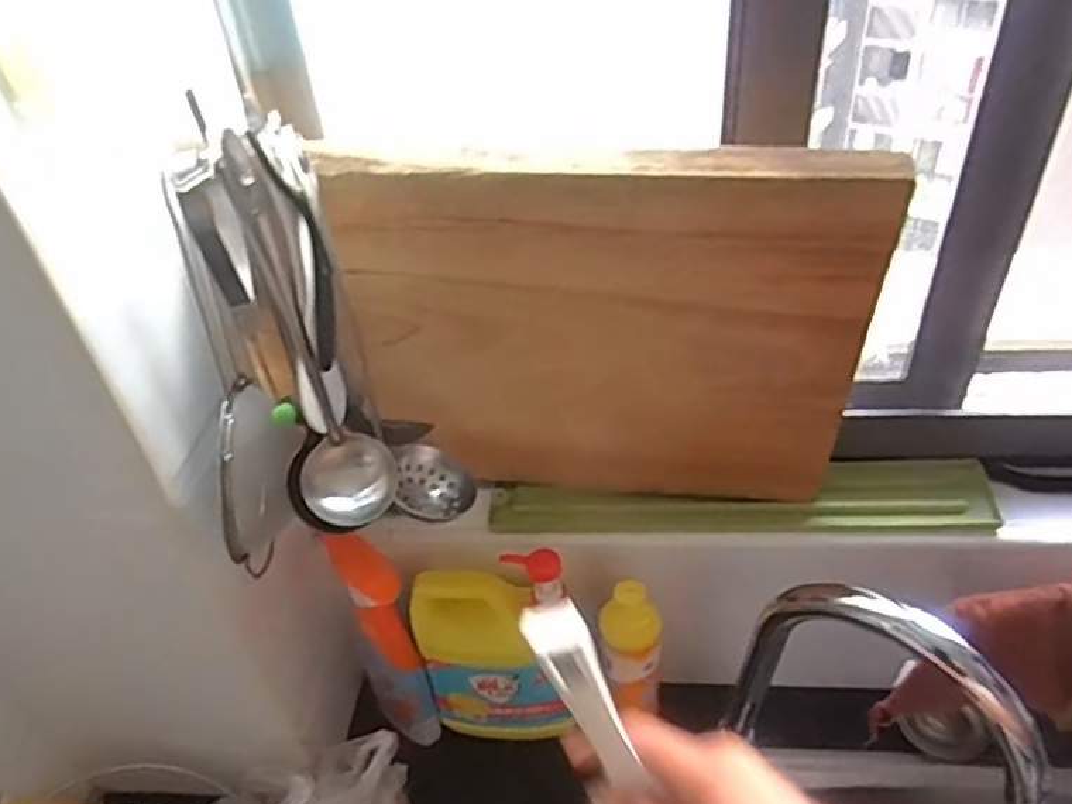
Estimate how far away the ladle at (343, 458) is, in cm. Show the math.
Endpoints: (239, 135), (331, 531)
Real size ~ 23.9 cm
Size in the image = sqrt((331 - 239)**2 + (531 - 135)**2) = 407 px
Focal length ~ 850 px
Distance from the camera = focal length * real size / size in the image = 850 * 23.9 / 407 = 49.9 cm
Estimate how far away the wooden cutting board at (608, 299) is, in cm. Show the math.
Endpoints: (318, 184), (914, 188)
Real size ~ 46.0 cm
Size in the image = sqrt((914 - 318)**2 + (188 - 184)**2) = 596 px
Distance from the camera = focal length * real size / size in the image = 850 * 46.0 / 596 = 65.6 cm
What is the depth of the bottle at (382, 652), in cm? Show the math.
Endpoints: (352, 533), (424, 746)
Real size ~ 21.2 cm
Size in the image = sqrt((424 - 352)**2 + (746 - 533)**2) = 225 px
Distance from the camera = focal length * real size / size in the image = 850 * 21.2 / 225 = 80.1 cm
